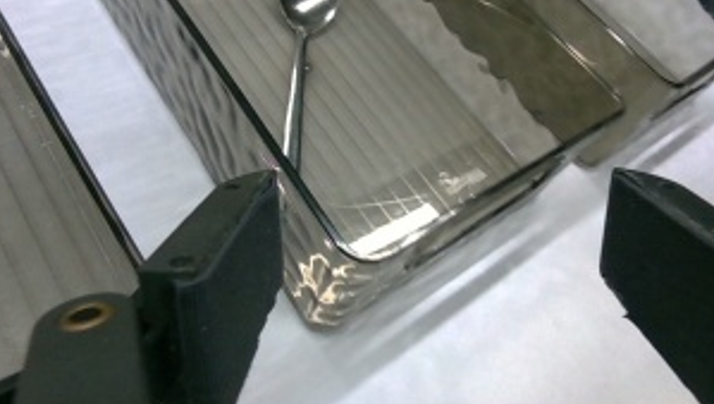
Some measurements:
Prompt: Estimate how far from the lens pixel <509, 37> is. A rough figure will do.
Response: 25 cm

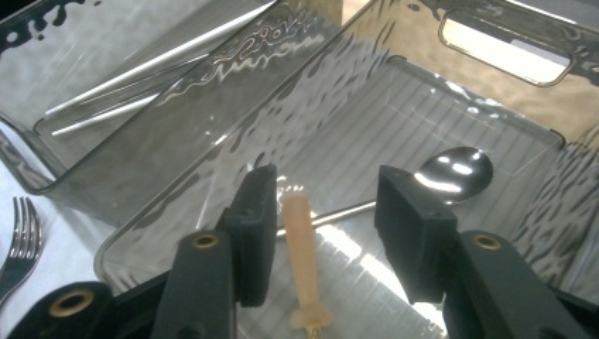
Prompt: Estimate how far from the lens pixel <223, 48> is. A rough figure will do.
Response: 19 cm

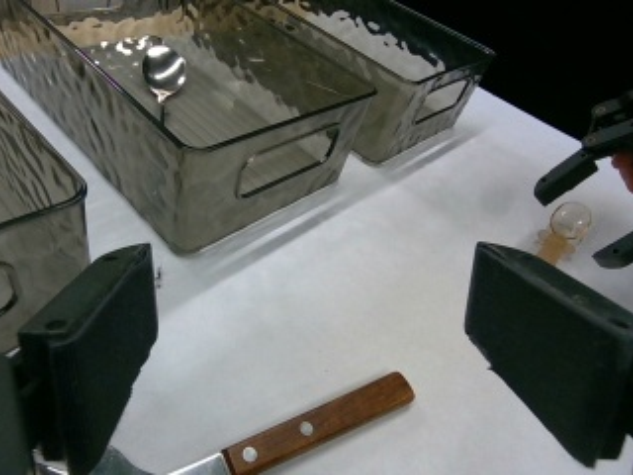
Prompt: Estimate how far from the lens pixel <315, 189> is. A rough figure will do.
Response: 31 cm

